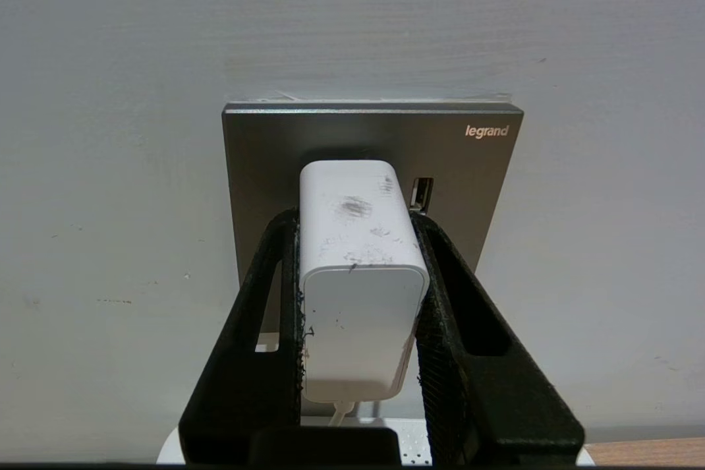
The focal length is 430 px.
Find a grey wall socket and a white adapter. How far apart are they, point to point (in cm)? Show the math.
Grey wall socket: at (474, 171), depth ≈ 12.9 cm
White adapter: at (360, 289), depth ≈ 9.9 cm
Offset across the image ≈ 5.0 cm
Depth offset = 12.9 - 9.9 = 3.0 cm
Straight-line distance = √(offset across the image² + depth offset²) = √(5.0² + 3.0²) = 5.8 cm
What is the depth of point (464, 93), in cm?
12.3
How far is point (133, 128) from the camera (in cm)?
12.4
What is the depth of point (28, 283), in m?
0.152
